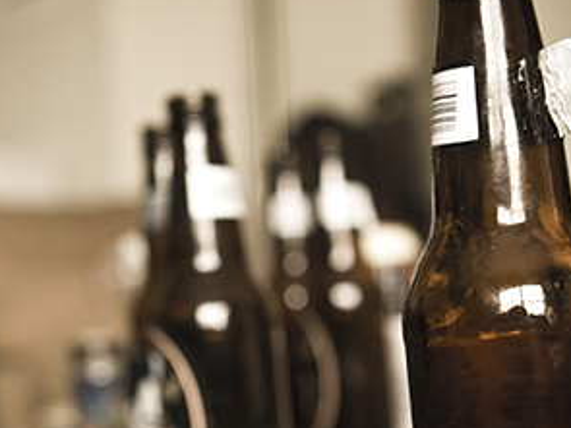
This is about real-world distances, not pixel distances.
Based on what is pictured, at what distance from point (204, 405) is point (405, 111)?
2.03 metres

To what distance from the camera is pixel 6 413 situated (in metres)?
2.21

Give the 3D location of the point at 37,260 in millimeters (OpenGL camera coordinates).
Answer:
(-599, -111, -2293)

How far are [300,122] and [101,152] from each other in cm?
68

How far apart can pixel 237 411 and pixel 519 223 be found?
0.29 metres

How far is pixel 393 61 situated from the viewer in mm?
2583

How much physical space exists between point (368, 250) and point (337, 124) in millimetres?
1617

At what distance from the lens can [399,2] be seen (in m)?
2.54

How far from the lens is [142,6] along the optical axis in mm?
2925

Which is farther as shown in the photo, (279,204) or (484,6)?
(279,204)

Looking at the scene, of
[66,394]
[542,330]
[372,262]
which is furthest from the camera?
[66,394]

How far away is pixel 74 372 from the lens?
145cm

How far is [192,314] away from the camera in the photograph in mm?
636

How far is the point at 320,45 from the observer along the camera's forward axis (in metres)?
2.81

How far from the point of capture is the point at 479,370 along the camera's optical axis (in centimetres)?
39

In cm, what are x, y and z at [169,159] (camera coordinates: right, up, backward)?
(-9, 4, -72)

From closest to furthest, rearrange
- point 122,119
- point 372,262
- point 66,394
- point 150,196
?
point 150,196, point 372,262, point 66,394, point 122,119

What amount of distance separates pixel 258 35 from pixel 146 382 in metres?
2.42

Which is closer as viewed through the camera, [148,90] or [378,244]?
[378,244]

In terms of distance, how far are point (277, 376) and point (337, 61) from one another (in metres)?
2.15

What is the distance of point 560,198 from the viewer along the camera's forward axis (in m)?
0.41

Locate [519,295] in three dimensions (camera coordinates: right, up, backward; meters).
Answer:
(0.09, -0.03, -0.39)
